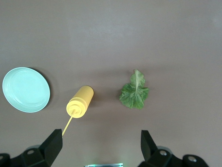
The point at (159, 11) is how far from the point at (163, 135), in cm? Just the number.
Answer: 52.8
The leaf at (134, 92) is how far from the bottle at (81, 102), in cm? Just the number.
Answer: 23.6
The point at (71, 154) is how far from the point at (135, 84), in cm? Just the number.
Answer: 47.9
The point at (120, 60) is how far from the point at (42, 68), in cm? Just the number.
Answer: 32.3
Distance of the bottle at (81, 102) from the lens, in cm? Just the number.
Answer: 41.5
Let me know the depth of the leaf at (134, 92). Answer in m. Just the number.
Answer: 0.554
